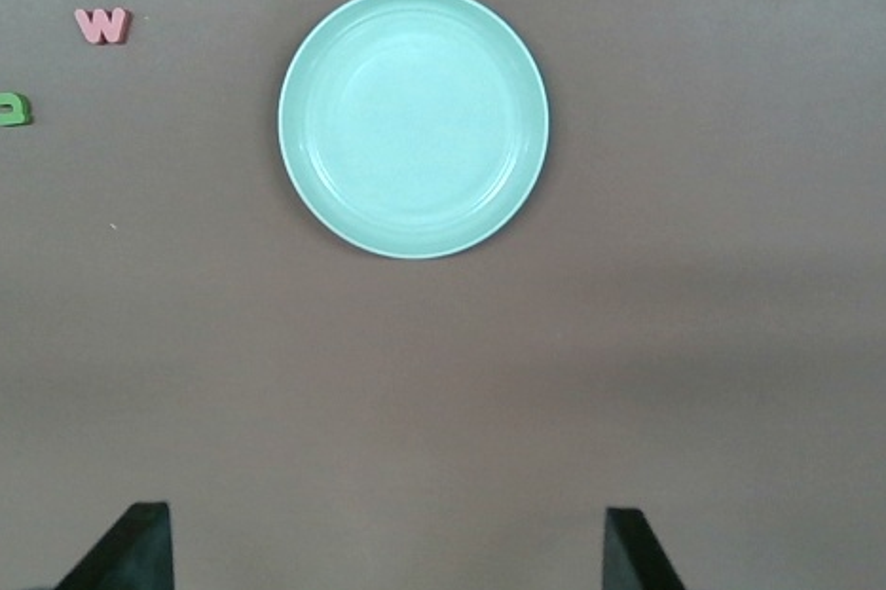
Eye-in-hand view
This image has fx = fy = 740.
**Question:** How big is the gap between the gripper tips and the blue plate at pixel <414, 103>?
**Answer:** approximately 42.8 cm

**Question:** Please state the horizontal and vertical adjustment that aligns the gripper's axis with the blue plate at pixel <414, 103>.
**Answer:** left 0.7 cm and up 12.9 cm

